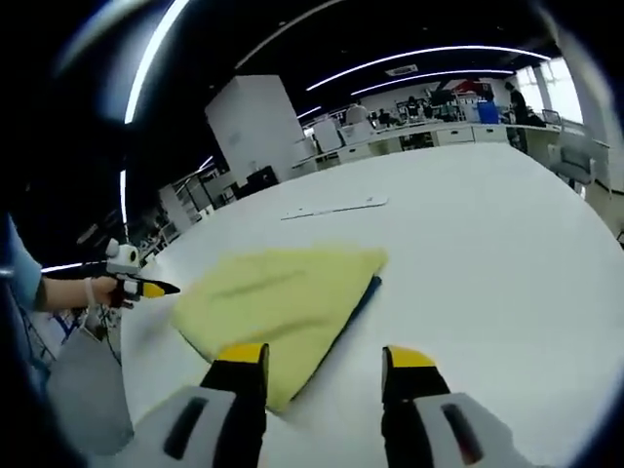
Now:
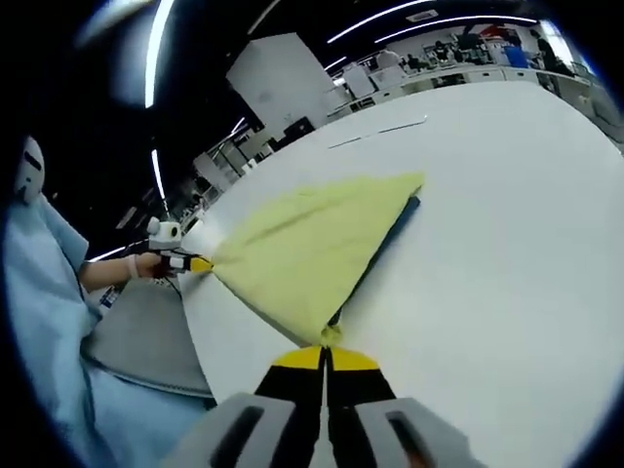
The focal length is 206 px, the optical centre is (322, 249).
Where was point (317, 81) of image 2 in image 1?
[287, 129]
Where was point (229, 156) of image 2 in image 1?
[193, 192]
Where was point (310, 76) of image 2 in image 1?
[282, 123]
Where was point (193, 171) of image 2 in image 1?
[158, 200]
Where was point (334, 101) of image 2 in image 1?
[300, 154]
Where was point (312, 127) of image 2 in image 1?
[275, 179]
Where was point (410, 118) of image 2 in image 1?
[372, 194]
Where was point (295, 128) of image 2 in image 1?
[259, 176]
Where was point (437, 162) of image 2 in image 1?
[394, 281]
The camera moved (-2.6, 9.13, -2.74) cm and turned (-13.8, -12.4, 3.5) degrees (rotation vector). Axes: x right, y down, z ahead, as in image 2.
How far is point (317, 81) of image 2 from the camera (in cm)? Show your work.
Match in image 1: (287, 129)
Lens distortion: too large to triangulate
Depth by eye ≈ 250.0 cm
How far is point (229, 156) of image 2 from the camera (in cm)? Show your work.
Match in image 1: (193, 192)
Lens distortion: too large to triangulate
Depth by eye ≈ 524.1 cm
